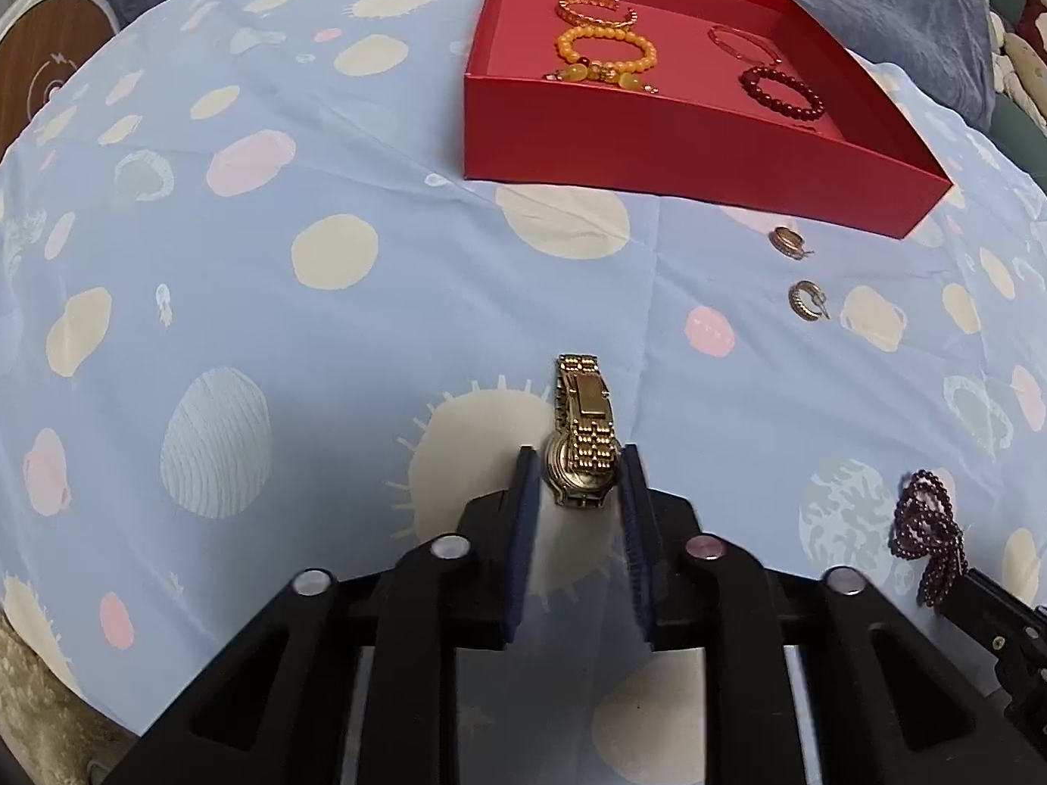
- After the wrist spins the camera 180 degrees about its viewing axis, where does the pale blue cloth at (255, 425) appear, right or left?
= right
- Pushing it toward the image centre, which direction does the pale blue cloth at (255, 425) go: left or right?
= right
